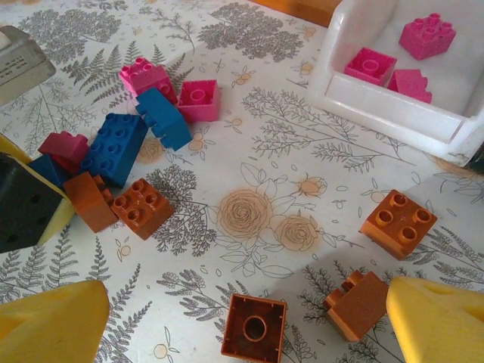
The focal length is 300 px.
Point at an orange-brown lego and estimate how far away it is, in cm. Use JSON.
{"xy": [398, 223], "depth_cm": 18.3}
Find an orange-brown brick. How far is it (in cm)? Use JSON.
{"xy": [141, 207], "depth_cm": 20.7}
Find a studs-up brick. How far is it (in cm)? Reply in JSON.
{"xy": [110, 159], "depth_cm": 23.6}
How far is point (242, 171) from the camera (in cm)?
23.9
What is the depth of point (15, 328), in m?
0.064
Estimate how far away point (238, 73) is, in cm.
29.7
